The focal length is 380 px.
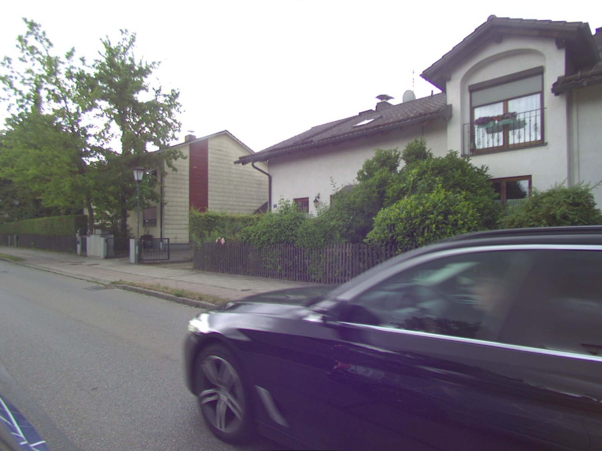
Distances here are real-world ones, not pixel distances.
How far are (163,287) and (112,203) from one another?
1465 centimetres

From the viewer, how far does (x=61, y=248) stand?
80.3 feet

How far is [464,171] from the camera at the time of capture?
9124 mm

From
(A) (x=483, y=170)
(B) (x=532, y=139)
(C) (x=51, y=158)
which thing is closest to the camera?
(A) (x=483, y=170)

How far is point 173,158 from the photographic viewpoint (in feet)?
72.8

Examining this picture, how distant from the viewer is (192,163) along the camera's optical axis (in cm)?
2622

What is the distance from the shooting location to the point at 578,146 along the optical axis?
31.1ft

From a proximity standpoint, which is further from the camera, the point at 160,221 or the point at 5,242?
the point at 5,242

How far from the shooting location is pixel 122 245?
77.2 ft

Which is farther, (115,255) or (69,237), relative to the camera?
(69,237)

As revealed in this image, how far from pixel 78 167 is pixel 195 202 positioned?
7.22 metres

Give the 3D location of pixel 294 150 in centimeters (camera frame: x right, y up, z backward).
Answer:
(-27, 292, -1494)

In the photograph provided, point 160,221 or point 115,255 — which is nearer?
point 115,255

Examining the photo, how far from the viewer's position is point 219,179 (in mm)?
27816

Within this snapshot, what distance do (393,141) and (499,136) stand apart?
11.1ft

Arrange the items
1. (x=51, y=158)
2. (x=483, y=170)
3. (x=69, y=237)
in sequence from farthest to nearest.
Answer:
(x=69, y=237), (x=51, y=158), (x=483, y=170)

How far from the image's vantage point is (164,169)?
24776mm

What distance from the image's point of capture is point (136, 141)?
21303 millimetres

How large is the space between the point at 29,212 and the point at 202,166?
22.3 meters

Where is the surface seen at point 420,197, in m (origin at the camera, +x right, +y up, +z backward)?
(2.66, 0.61, -8.29)

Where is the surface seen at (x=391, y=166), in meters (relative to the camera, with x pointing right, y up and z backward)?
(2.44, 1.53, -10.03)

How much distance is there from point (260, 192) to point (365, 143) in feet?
57.8

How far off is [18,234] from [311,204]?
30.2m
